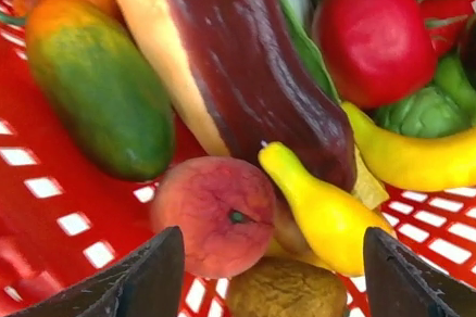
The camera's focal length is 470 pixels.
Judging from the image, the food near (98, 81) is about 4 in long.
